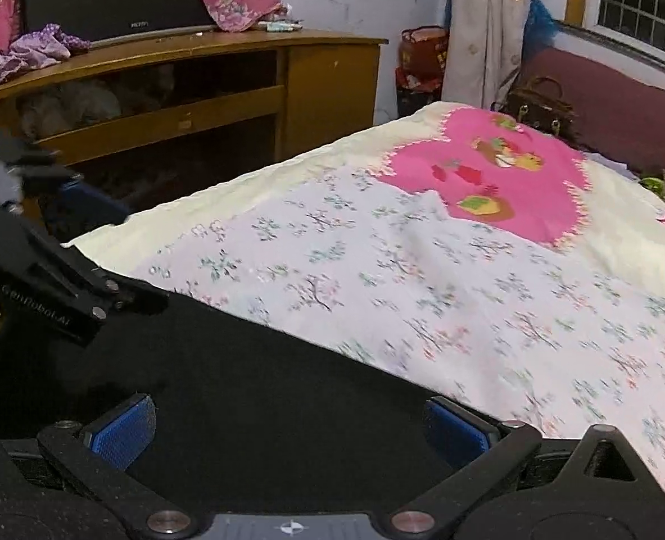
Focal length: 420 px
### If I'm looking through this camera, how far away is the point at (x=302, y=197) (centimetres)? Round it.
About 52 cm

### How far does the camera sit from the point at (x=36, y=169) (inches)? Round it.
About 7 in

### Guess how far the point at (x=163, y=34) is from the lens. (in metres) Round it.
About 0.93 m

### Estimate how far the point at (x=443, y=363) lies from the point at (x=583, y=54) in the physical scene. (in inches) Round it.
About 75 in

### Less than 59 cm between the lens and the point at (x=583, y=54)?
Nope

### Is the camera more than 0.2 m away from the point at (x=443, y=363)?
Yep

